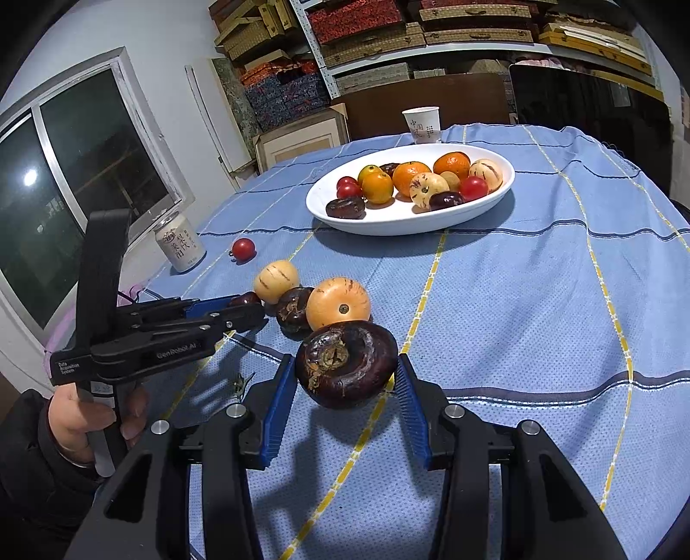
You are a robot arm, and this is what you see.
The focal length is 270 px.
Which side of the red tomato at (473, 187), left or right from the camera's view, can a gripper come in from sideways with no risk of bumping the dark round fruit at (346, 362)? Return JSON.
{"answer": "right"}
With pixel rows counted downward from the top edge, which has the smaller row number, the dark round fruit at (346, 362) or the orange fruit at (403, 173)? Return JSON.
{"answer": "the orange fruit"}
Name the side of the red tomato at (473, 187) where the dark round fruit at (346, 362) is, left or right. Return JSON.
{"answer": "left"}
